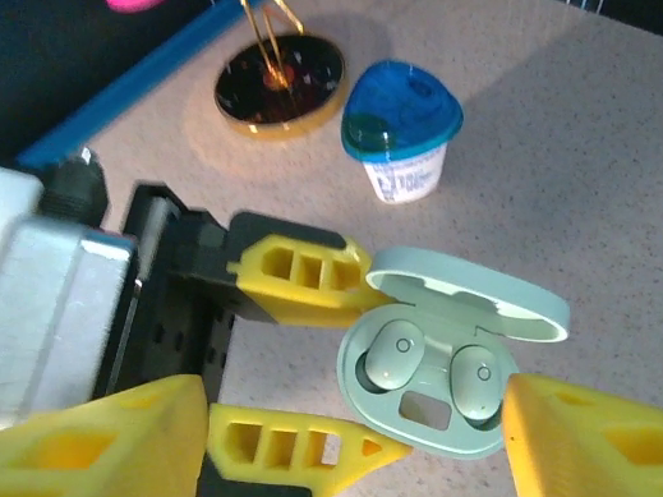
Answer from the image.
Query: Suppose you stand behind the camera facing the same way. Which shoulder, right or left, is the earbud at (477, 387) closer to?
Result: right
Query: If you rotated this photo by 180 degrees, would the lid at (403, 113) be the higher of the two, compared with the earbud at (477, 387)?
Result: no
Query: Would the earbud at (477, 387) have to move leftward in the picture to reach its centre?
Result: yes
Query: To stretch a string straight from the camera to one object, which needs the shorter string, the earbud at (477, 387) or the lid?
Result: the earbud
